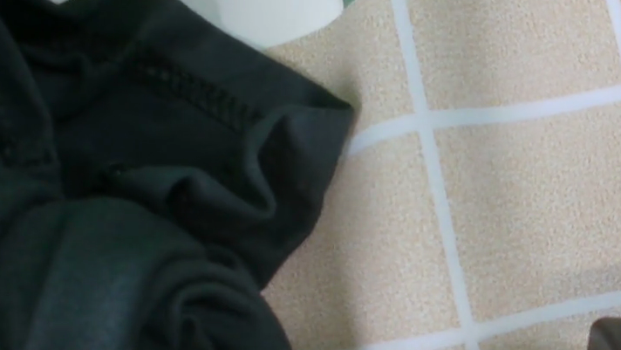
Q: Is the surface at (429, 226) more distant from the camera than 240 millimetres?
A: nope
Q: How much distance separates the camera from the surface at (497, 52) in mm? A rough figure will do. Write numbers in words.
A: one hundred sixty-four millimetres
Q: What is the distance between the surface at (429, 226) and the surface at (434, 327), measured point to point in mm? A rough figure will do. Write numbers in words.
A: twenty millimetres
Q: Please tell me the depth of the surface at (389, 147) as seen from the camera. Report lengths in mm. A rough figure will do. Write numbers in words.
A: one hundred fifty-five millimetres
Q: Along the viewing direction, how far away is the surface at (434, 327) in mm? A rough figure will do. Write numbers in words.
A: one hundred fifty-four millimetres
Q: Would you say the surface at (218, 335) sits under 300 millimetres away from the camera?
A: yep
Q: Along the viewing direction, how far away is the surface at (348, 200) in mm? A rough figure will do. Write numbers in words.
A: one hundred fifty-six millimetres
